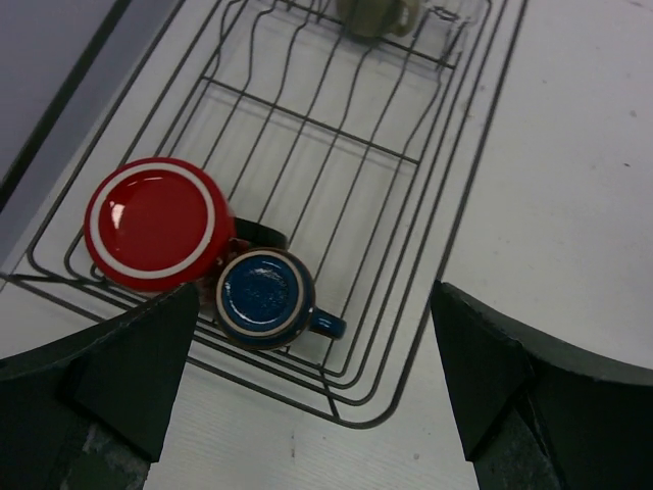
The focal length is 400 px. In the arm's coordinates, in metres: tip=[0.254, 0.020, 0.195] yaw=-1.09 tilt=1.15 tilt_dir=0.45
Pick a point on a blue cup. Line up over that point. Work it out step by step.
Blue cup: pixel (266, 306)
Where the gripper would land: (303, 336)
Gap right in the image ≈ -0.021 m
Gap up in the image ≈ 0.016 m
Image right, in the arm's axes = (cos(yaw), sin(yaw)) = (cos(-1.09), sin(-1.09)) = (0.462, -0.887)
Image up, in the arm's axes = (-sin(yaw), cos(yaw)) = (0.887, 0.462)
Move = gap right * image right + gap up * image up = -0.021 * (0.462, -0.887) + 0.016 * (0.887, 0.462) = (0.004, 0.026) m
Target = tip + move = (0.254, 0.020) + (0.004, 0.026) = (0.258, 0.046) m
Distance to move = sqrt(0.004^2 + 0.026^2) = 0.026 m
Lined up before the move (within 0.02 m)? 0.026 >= 0.02, so no
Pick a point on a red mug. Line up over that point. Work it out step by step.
Red mug: pixel (159, 227)
Where the gripper would land: (303, 336)
Gap right in the image ≈ -0.084 m
Gap up in the image ≈ 0.057 m
Image right, in the arm's axes = (cos(yaw), sin(yaw)) = (cos(-1.09), sin(-1.09)) = (0.462, -0.887)
Image up, in the arm's axes = (-sin(yaw), cos(yaw)) = (0.887, 0.462)
Move = gap right * image right + gap up * image up = -0.084 * (0.462, -0.887) + 0.057 * (0.887, 0.462) = (0.012, 0.101) m
Target = tip + move = (0.254, 0.020) + (0.012, 0.101) = (0.266, 0.121) m
Distance to move = sqrt(0.012^2 + 0.101^2) = 0.102 m
Lined up before the move (within 0.02 m)? 0.102 >= 0.02, so no
